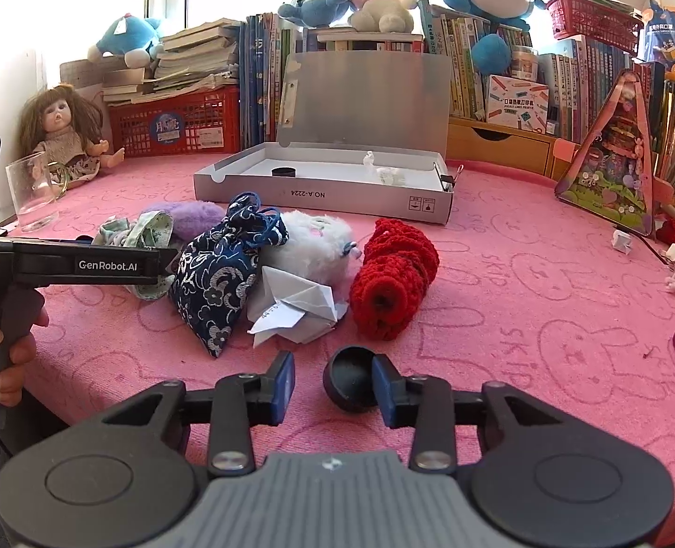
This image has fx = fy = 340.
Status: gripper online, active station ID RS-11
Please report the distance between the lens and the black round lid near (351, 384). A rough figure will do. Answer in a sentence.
Relative to the camera, the black round lid near (351, 384) sits at a depth of 16 centimeters.

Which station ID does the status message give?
RS-11

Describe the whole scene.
A gripper reaches over a table with a pink cloth, where a black round object sits near its jaws and a patterned pouch, a fluffy white item, folded paper and a red knitted item lie just behind. Farther back are an open shallow box, a doll and a drinking glass. Rows of books, red baskets and plush toys line the back of the table.

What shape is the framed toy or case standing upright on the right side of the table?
It is roughly triangular, narrowing toward the top.

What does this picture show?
It shows a gripper over a pink-covered table scattered with small soft items and a black round object, with an open box, books and toys behind.

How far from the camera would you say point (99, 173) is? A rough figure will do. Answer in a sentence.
Relative to the camera, point (99, 173) sits at a depth of 60 centimeters.

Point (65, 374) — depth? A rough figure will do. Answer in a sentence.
Point (65, 374) sits 16 centimeters from the camera.

